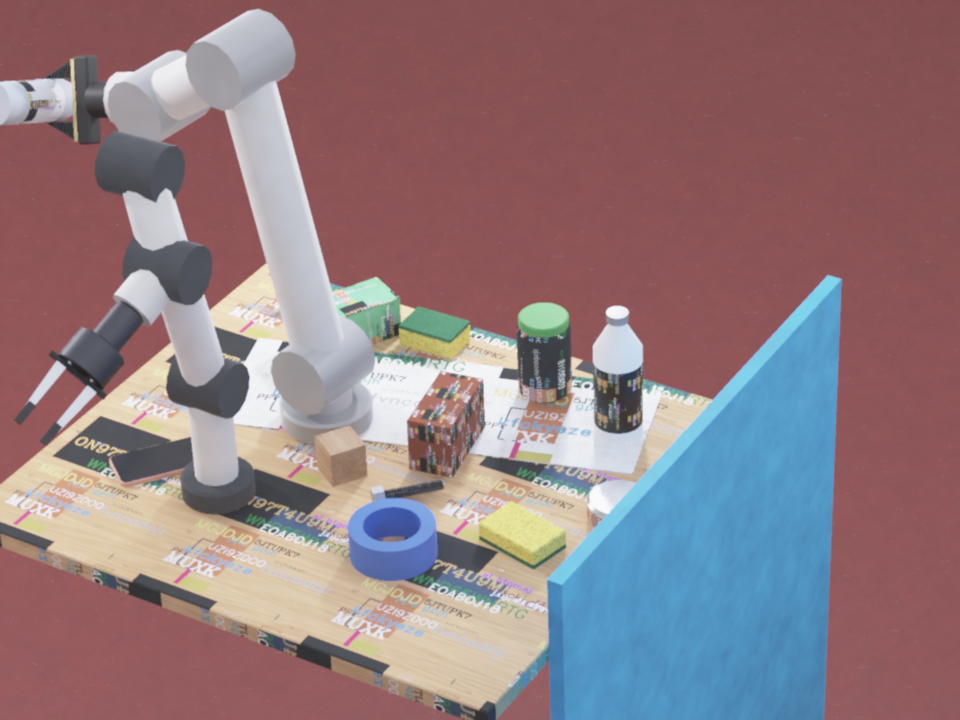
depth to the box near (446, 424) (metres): 4.11
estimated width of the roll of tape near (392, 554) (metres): 0.11
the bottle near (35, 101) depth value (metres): 4.25
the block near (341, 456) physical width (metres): 0.07
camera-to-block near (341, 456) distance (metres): 4.12
